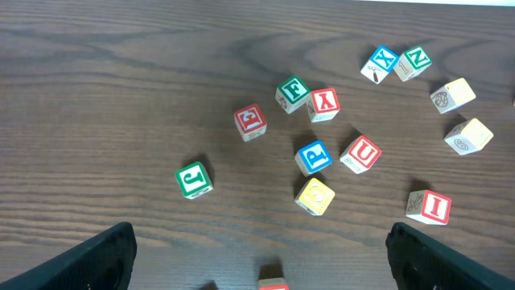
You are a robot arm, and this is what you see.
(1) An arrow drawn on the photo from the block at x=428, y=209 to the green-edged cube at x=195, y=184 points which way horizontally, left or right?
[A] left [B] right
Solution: [A] left
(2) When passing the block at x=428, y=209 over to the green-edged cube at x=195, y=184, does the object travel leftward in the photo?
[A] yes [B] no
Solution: [A] yes
